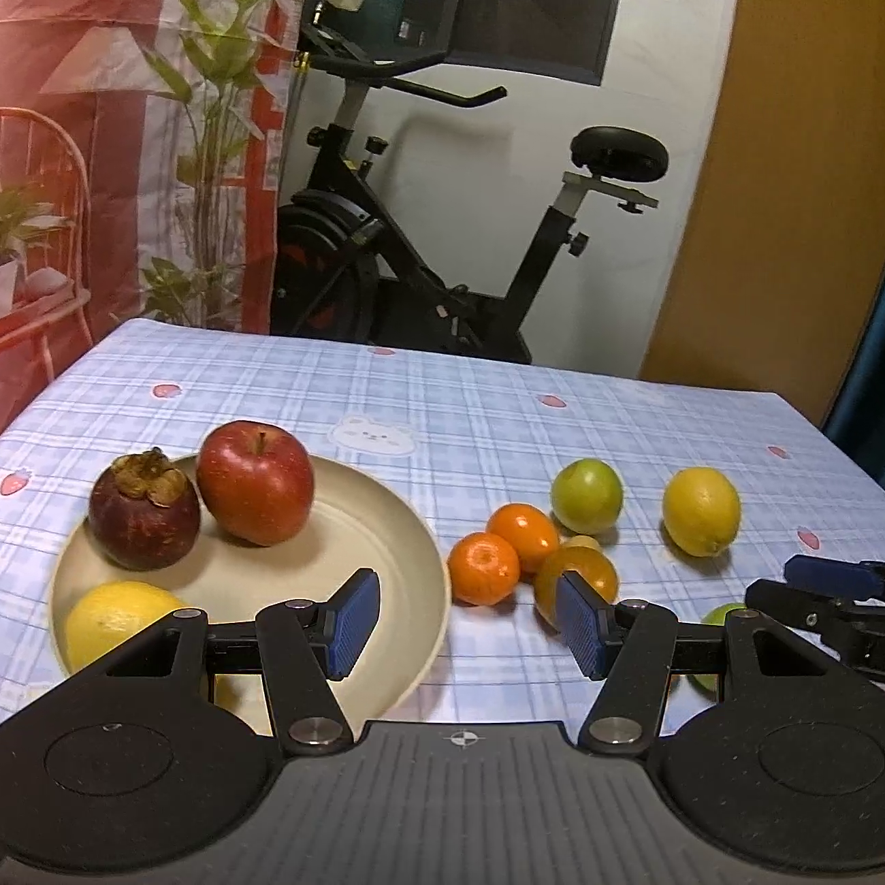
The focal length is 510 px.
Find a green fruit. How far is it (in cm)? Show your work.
Position in the image: (585, 493)
Edge pixels: (551, 496), (623, 496)
Apparent size = 623 - 551 = 72 px
Real size ≈ 4.6 cm
Distance = focal length · real size / apparent size = 510 · 4.6 / 72 = 32.6 cm
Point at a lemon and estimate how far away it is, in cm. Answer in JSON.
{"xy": [699, 495], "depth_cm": 30.5}
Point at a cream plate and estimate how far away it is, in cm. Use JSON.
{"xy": [359, 523], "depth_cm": 28.3}
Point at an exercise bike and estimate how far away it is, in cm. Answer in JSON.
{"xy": [332, 293], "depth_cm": 121.4}
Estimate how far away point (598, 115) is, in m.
1.06
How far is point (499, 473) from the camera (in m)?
0.37
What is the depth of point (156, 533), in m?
0.20
